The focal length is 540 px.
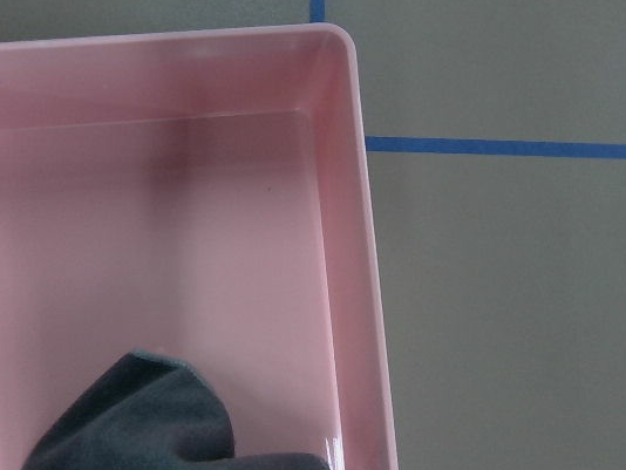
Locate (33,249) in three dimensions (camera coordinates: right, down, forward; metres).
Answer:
(-0.178, 0.009, 0.339)

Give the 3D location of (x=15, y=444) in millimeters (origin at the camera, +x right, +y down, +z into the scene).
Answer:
(-186, 132, 330)

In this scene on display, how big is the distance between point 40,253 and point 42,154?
64mm

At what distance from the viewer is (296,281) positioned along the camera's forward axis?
356mm

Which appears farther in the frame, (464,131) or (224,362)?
(464,131)

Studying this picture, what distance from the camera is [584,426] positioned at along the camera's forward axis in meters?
0.374

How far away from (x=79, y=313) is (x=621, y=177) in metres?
0.380

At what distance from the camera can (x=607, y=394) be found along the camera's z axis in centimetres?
37.7

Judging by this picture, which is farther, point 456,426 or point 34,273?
point 456,426

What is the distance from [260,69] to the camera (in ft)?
0.995

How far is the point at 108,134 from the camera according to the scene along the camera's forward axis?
350 mm

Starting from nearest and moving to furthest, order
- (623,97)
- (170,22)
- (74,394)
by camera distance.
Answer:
(74,394) → (170,22) → (623,97)

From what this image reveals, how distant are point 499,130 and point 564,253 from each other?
0.315 ft

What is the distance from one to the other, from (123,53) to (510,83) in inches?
10.23

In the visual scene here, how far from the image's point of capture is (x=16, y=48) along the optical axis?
255 millimetres

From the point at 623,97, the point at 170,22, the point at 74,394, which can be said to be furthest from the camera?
the point at 623,97

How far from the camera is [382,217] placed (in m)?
0.369

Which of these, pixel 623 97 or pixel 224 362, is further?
pixel 623 97

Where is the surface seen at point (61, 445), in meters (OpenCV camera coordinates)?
(-0.147, 0.124, 0.309)

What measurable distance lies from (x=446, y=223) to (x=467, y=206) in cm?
1.9

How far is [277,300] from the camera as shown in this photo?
354 millimetres

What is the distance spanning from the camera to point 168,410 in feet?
1.058

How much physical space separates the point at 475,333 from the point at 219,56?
0.791 feet
